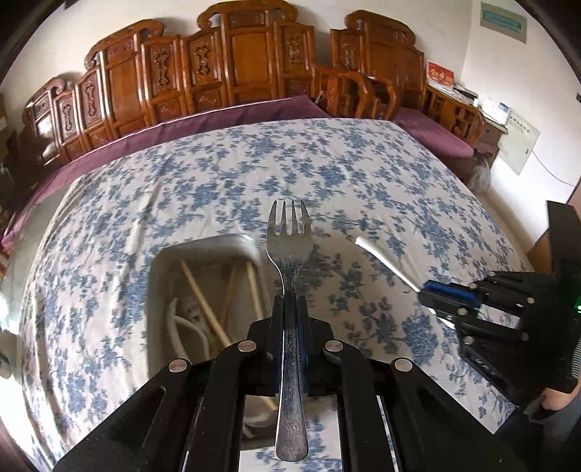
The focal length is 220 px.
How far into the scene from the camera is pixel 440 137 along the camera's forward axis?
0.81m

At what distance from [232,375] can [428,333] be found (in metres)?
0.25

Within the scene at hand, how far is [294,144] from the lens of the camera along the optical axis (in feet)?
1.53

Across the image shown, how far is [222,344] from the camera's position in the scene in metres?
0.20

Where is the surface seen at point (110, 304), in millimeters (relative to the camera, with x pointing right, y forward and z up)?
(-250, 230, -79)

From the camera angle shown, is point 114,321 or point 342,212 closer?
point 114,321

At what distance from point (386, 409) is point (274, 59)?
1.32 m

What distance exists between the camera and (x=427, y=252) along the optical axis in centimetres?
29.4

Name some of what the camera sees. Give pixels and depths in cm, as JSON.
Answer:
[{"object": "tablecloth", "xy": [363, 174], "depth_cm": 40.3}, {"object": "white box", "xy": [160, 291], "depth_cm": 21.6}]

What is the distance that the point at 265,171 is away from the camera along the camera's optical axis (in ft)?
1.30

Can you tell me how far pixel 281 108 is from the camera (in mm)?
906

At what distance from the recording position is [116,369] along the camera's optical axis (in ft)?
0.59

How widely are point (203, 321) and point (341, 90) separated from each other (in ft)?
3.08

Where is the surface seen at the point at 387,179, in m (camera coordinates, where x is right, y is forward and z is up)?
(0.194, 0.399, 0.135)

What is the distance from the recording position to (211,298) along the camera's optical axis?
0.807 feet

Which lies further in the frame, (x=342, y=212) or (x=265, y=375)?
(x=342, y=212)

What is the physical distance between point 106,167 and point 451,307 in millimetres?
767

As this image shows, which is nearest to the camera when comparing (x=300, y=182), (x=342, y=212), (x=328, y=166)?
(x=342, y=212)
